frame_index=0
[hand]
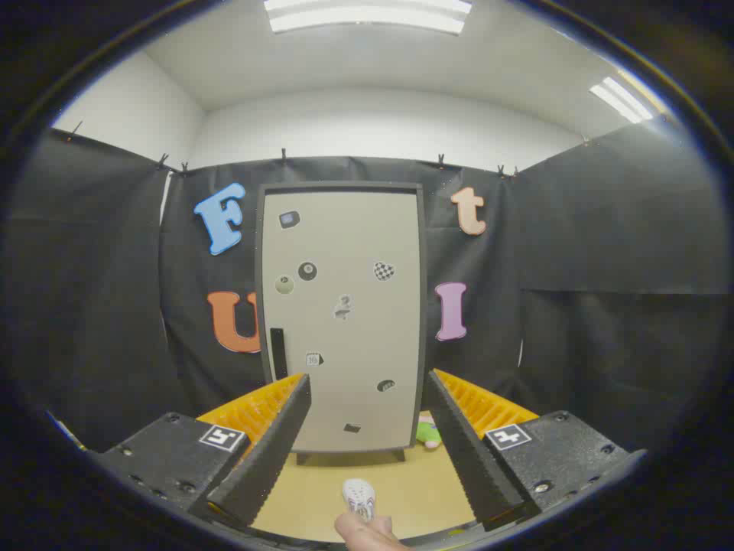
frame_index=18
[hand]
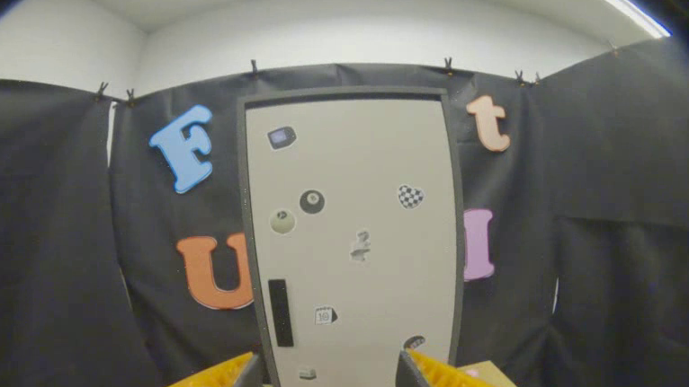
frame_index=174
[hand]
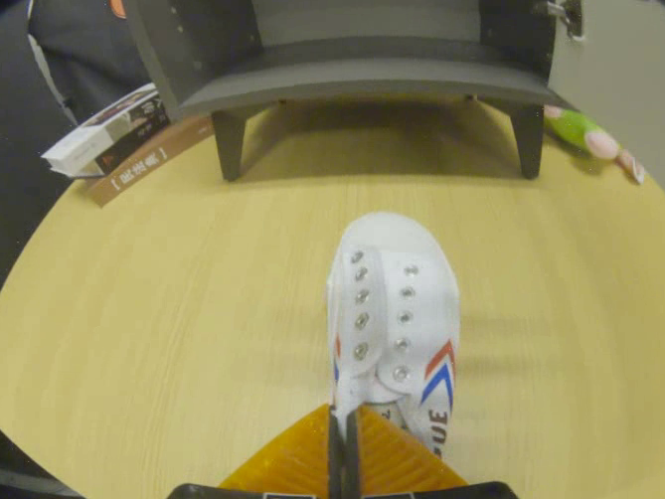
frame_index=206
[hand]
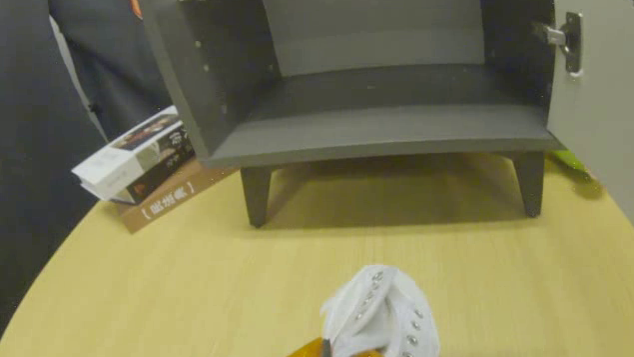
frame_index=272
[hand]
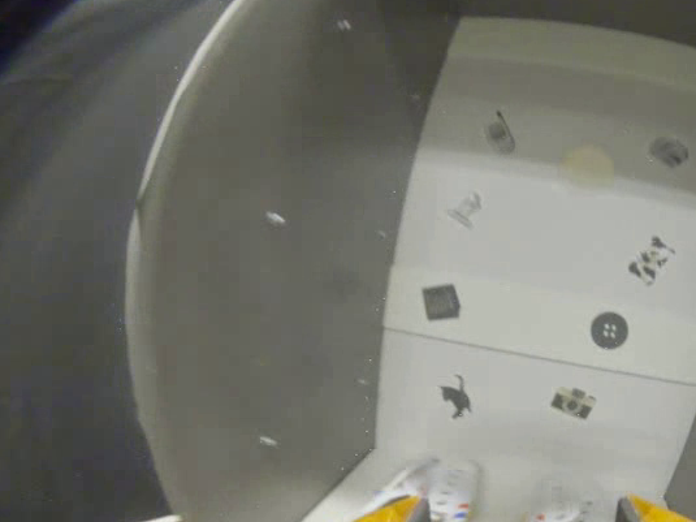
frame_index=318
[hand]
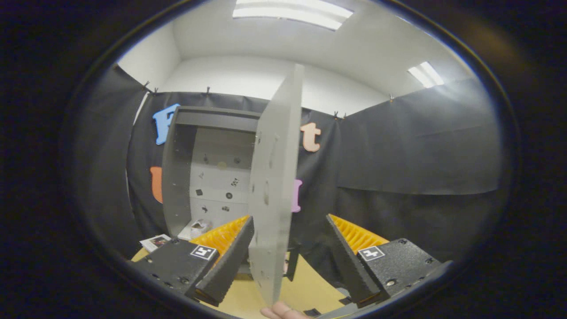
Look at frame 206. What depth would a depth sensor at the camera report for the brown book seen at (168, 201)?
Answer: about 49.3 cm
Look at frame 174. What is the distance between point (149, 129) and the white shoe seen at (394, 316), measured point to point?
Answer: about 49.8 cm
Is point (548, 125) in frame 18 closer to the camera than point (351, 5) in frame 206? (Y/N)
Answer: N
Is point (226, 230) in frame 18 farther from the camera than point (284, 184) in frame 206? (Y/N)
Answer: Y
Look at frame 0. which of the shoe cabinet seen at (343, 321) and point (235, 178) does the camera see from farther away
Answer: point (235, 178)
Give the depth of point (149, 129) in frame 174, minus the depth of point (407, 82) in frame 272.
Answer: 5.8 cm
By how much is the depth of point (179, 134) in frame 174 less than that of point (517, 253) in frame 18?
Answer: 62.8 cm
